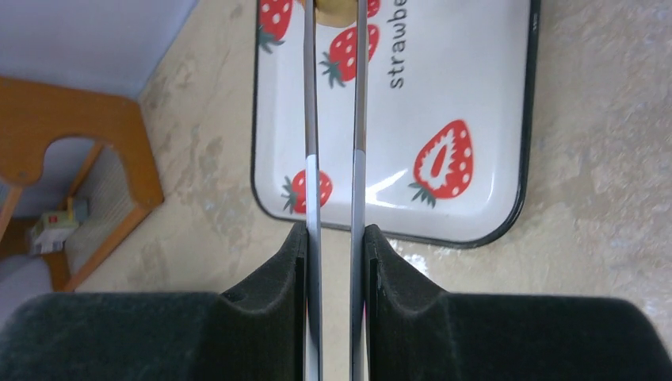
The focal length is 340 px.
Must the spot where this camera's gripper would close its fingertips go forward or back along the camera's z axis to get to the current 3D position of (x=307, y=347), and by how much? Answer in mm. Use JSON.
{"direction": "back", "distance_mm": 34}

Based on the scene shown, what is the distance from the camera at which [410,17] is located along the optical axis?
274 mm

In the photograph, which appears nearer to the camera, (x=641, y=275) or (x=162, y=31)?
(x=641, y=275)

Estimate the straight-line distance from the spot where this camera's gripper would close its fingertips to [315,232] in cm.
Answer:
1.7

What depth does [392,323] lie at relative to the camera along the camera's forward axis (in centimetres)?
6.5

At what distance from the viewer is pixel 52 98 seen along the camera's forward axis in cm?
45.1

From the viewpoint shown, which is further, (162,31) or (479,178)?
(162,31)

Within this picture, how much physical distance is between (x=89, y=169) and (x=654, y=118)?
78.9cm

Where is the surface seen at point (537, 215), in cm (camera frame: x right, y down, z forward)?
(13.2, 1.4, 22.9)

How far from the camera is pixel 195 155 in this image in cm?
45.7

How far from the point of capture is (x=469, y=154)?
0.250 meters

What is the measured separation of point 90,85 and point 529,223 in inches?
24.01

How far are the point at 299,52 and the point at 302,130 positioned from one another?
79 millimetres

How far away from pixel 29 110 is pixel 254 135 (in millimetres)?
310

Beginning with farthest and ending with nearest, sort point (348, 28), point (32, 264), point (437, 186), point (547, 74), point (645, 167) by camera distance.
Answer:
1. point (32, 264)
2. point (348, 28)
3. point (437, 186)
4. point (547, 74)
5. point (645, 167)

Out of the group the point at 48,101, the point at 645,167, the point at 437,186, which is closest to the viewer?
the point at 645,167

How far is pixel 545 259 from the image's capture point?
22.7 cm

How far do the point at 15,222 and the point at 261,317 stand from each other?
977 millimetres

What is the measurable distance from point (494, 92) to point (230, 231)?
325 millimetres

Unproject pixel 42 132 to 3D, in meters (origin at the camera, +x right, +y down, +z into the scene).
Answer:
(-0.378, -0.078, 0.425)

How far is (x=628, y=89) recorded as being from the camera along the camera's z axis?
199 millimetres

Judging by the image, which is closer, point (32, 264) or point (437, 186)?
point (437, 186)

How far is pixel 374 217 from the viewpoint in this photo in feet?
0.970

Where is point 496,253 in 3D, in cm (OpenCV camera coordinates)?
(11.1, 4.2, 24.5)

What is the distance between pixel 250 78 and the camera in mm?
390

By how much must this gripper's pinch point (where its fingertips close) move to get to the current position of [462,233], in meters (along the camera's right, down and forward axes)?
(0.088, 0.012, 0.098)

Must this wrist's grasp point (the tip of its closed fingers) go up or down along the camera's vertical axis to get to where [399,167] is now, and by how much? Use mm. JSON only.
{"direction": "up", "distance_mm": 38}
